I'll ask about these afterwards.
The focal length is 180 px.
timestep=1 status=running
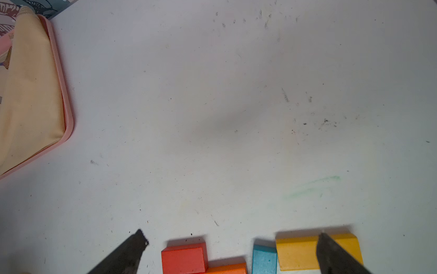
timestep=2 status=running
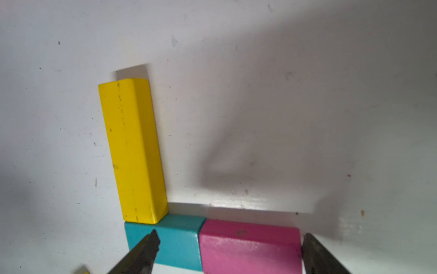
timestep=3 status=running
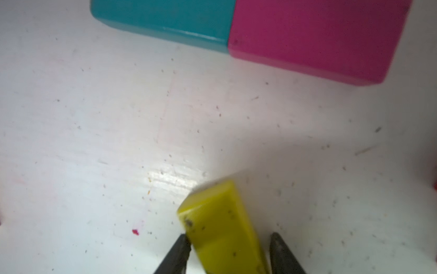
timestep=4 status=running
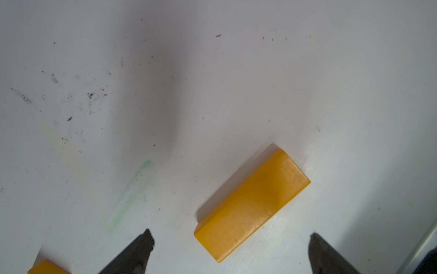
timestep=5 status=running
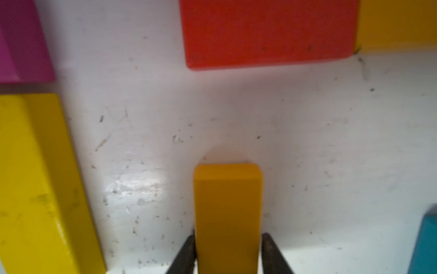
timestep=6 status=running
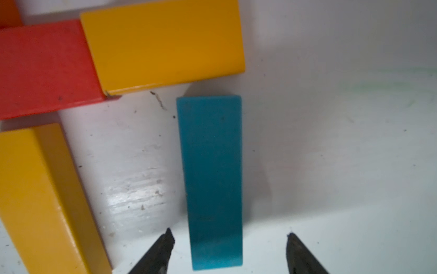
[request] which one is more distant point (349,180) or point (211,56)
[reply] point (349,180)
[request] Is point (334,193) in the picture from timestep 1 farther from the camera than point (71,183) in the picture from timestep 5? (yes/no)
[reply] yes
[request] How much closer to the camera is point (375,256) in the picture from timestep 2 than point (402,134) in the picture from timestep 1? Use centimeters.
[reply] 11.9 centimeters
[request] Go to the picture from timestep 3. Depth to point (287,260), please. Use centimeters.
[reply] 7.1 centimeters
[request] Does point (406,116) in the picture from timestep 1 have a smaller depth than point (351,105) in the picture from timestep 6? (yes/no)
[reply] no
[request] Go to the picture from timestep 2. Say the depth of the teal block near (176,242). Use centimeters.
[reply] 11.7 centimeters
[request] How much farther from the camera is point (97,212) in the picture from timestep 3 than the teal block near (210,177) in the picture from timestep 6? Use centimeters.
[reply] 2.0 centimeters
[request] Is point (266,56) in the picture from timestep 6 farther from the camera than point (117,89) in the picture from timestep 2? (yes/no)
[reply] no
